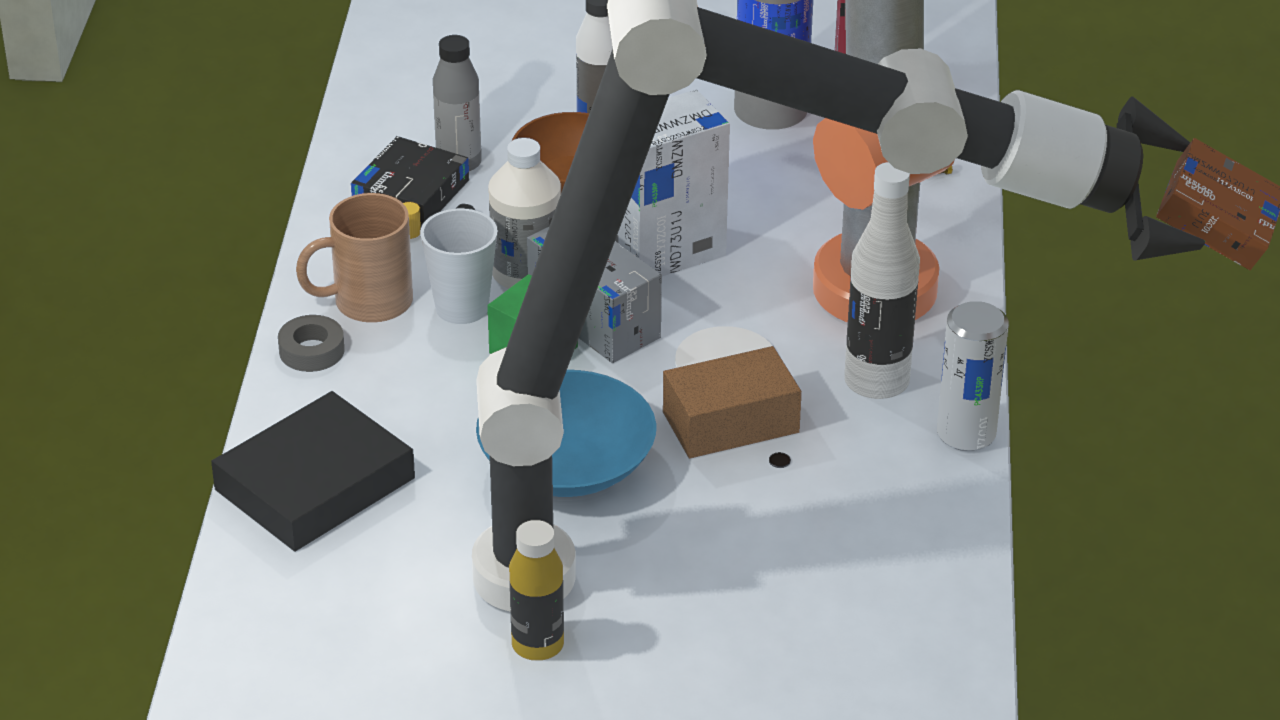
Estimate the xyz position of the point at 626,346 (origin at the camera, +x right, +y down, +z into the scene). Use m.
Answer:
(-0.012, -0.012, 2.678)

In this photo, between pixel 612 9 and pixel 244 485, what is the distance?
0.610 metres

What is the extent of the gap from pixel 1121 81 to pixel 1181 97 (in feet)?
0.311

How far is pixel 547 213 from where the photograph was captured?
2.712m

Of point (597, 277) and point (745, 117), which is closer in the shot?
point (597, 277)

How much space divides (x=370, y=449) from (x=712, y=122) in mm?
458

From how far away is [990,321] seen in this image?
251.5 centimetres

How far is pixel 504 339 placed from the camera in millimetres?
2662

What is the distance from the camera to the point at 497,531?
2.402 metres

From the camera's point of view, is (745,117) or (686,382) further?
(745,117)

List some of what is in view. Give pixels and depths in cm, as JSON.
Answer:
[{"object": "bottle", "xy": [520, 207], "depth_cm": 269.8}, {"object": "box", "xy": [313, 470], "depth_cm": 251.0}]

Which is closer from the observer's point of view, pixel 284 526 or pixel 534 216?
pixel 284 526

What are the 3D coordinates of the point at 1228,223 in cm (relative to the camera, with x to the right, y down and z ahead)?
(44.9, -10.4, 222.5)

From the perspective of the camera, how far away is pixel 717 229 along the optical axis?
2777 millimetres

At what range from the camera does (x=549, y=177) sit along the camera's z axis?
2711 mm

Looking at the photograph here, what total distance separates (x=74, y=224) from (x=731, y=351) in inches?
67.30

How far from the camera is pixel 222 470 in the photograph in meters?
2.512

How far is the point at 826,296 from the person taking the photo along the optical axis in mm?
2724
